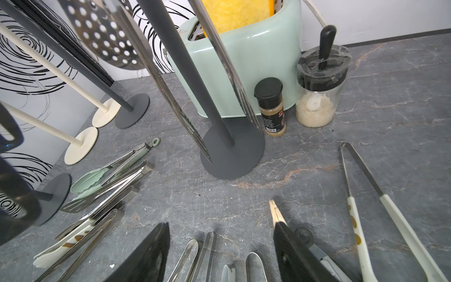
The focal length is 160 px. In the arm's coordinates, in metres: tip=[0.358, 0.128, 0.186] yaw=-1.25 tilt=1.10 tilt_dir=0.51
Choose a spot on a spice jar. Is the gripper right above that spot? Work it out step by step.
Spice jar: at (268, 88)
Going straight down, the gripper lands at: (262, 246)
Gap right in the image ≈ 0.049 m
Gap up in the image ≈ 0.176 m
Image right, in the arm's axes = (cos(yaw), sin(yaw)) = (cos(-1.25), sin(-1.25)) = (0.315, -0.949)
Image up, in the arm's axes = (-sin(yaw), cos(yaw)) = (0.949, 0.315)
Move = gap right × image right + gap up × image up = 0.049 × (0.315, -0.949) + 0.176 × (0.949, 0.315) = (0.182, 0.009) m
New position = tip + move = (0.358, 0.128) + (0.182, 0.009) = (0.540, 0.137) m
Length of the move = √(0.182² + 0.009²) = 0.182 m
Lined up (within 0.02 m)? 0.182 ≥ 0.02, so no
